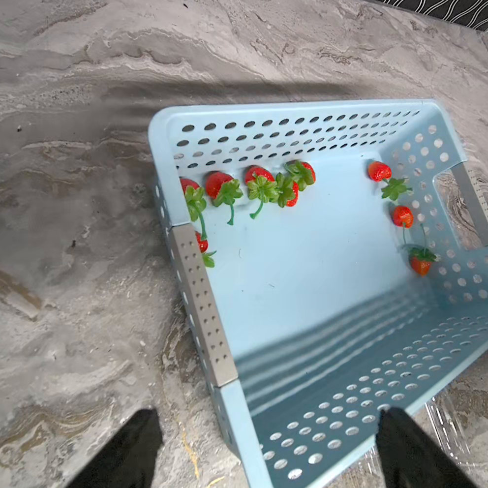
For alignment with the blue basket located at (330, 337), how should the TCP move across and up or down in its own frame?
Right by 52 mm / down by 117 mm.
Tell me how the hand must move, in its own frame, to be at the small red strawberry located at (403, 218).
Right by 145 mm / down by 55 mm / forward by 280 mm.
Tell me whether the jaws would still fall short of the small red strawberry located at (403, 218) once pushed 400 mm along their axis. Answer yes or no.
No.
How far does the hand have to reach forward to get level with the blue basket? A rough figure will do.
168 mm.
